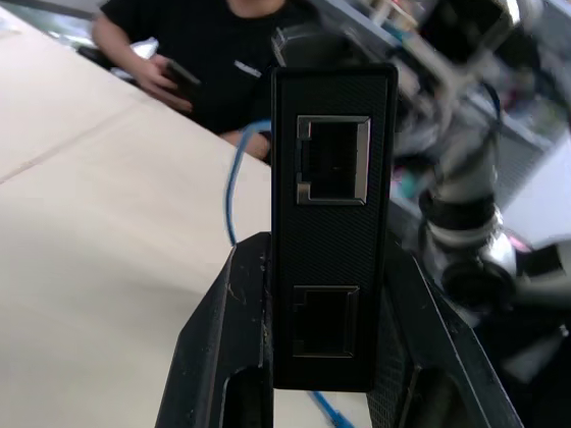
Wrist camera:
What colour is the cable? The cable is blue.
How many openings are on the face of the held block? There are two openings.
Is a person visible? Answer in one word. Yes
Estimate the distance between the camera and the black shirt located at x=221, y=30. 883 millimetres
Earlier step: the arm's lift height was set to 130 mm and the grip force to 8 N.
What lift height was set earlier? The lift height was set to 130 mm.
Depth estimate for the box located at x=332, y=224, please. 72 millimetres
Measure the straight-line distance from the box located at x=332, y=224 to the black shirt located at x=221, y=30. 921 millimetres
